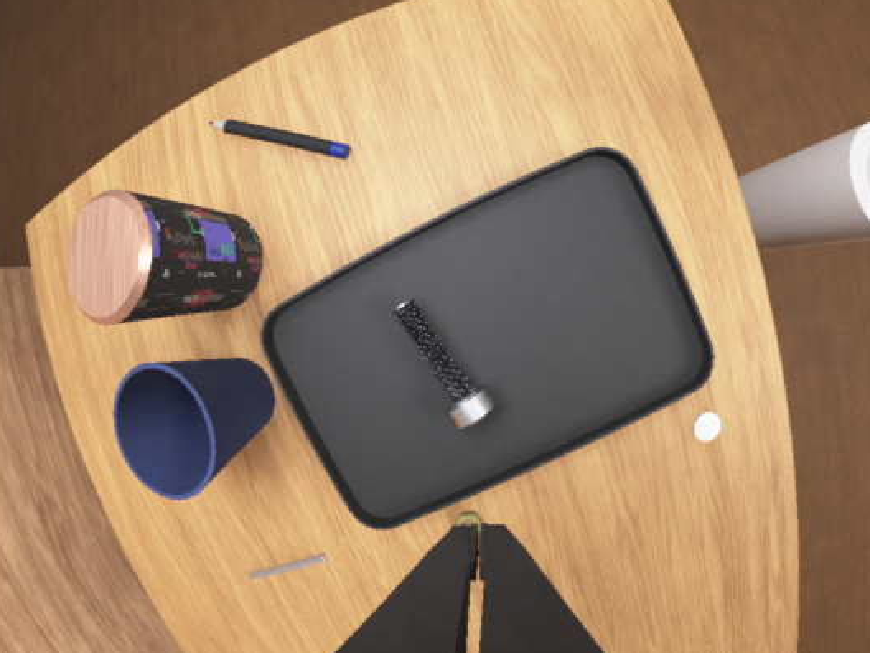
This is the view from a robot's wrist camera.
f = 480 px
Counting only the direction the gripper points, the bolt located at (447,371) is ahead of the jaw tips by 0.15 meters.
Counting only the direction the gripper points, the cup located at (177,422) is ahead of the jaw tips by 0.13 meters.
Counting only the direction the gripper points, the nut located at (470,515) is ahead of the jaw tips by 0.16 meters.
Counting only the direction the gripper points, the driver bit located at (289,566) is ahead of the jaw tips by 0.17 meters.
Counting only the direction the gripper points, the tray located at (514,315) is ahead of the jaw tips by 0.17 meters.
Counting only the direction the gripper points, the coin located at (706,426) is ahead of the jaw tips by 0.17 meters.
